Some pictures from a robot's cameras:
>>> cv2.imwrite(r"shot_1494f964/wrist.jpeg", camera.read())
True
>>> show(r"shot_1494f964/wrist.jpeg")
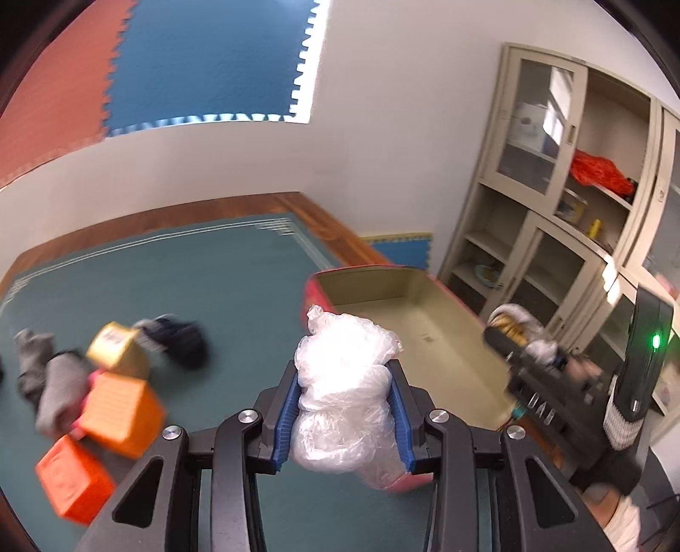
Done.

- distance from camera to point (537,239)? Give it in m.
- About 0.968 m.
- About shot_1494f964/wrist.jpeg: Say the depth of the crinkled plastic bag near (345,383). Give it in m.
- About 0.090 m.
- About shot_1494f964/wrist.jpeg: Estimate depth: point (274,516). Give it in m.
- About 0.146 m.
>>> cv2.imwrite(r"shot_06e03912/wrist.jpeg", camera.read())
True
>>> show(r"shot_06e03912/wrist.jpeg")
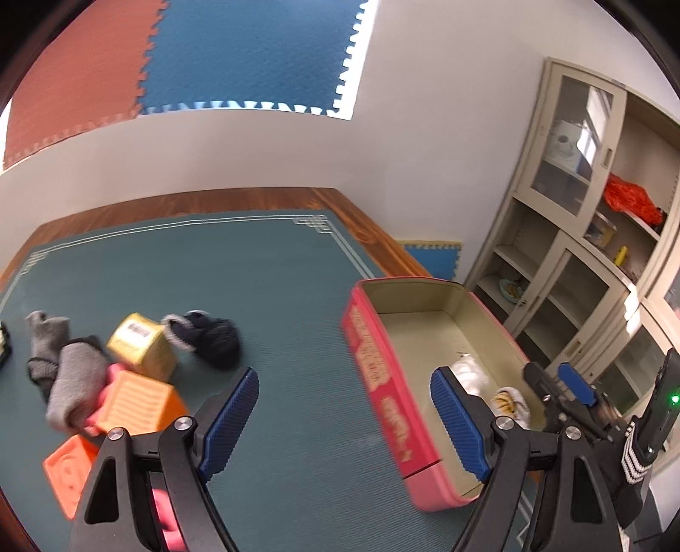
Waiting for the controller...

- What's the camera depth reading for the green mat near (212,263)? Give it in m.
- About 0.357 m.
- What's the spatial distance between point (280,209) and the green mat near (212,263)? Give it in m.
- About 0.253 m.
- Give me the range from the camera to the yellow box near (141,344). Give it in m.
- About 0.171 m.
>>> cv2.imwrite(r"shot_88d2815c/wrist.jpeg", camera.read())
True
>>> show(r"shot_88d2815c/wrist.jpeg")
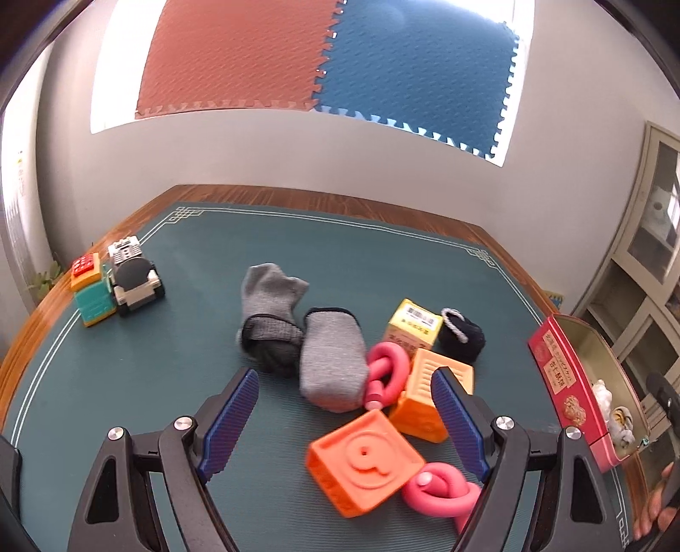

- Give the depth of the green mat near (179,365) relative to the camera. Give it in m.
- About 0.206 m.
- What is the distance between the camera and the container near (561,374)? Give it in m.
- About 0.242 m.
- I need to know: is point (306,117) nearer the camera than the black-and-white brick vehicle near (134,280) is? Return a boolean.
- False
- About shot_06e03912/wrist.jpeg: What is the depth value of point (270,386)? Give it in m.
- About 0.235 m.
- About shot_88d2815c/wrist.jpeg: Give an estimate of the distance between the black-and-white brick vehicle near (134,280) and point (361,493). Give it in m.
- About 0.287 m.
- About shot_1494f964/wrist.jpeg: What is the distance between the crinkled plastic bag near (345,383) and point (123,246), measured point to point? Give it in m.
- About 0.558 m.
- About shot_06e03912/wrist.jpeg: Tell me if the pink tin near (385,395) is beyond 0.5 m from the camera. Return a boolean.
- False
